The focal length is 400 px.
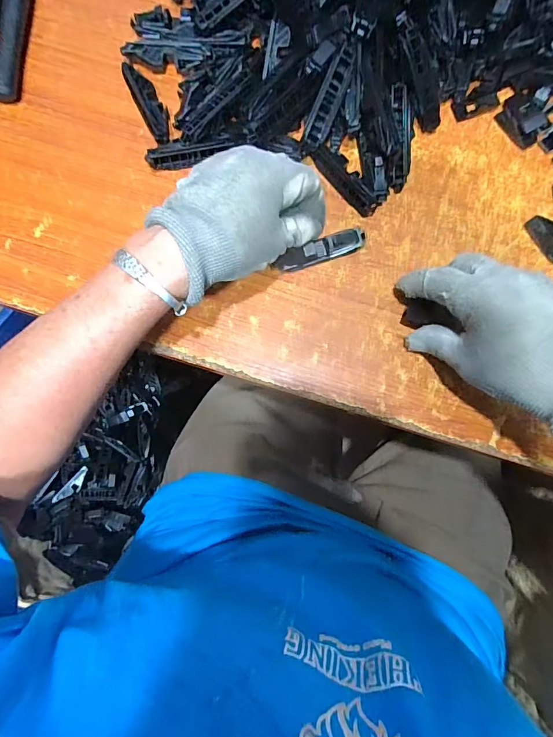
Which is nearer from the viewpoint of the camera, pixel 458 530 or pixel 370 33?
pixel 370 33

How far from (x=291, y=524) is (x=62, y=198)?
0.361 metres

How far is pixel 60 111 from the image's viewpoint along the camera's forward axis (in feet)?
1.185

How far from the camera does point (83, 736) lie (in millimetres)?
163

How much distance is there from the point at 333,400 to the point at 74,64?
0.391 m

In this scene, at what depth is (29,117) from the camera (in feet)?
1.180

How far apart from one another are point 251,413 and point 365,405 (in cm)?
13.4

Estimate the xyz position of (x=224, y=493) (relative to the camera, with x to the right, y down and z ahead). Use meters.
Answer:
(-0.052, 0.124, 0.396)

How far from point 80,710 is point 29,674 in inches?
1.05

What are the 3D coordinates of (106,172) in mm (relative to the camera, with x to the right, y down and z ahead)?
(-151, -173, 351)

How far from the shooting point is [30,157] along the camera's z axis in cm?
35.4

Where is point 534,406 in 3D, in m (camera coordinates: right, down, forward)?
(0.161, 0.024, 0.248)

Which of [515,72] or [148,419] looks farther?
[148,419]

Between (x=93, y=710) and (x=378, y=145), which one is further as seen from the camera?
(x=378, y=145)

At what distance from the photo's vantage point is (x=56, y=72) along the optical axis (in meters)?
0.368

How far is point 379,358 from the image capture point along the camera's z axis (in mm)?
329

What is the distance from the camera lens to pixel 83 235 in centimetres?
34.2

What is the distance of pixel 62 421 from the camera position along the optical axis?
9.94 inches

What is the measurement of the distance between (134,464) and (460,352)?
561 millimetres

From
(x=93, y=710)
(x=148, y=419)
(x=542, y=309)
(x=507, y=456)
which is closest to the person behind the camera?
(x=93, y=710)

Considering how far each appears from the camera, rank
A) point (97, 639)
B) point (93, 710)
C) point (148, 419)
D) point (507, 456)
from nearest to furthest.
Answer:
point (93, 710), point (97, 639), point (507, 456), point (148, 419)

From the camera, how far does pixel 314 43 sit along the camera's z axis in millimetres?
322

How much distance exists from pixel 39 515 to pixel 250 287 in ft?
1.986
